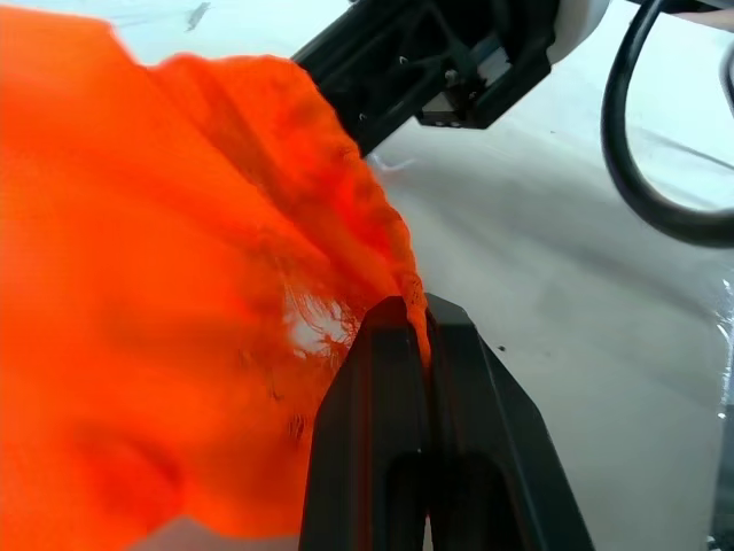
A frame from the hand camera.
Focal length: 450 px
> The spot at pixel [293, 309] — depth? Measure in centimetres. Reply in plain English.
The spot at pixel [293, 309] has a depth from the camera of 10.7 cm.
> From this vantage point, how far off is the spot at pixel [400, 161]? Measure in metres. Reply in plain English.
The spot at pixel [400, 161] is at a depth of 0.229 m.
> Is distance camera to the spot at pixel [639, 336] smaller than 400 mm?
yes
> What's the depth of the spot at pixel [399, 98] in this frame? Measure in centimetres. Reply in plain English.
The spot at pixel [399, 98] lies at roughly 11.0 cm from the camera.
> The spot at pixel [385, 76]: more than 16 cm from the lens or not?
no
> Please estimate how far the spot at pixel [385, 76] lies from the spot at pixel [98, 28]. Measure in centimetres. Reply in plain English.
Measured in 3D, the distance from the spot at pixel [385, 76] to the spot at pixel [98, 28] is 7.6 cm.
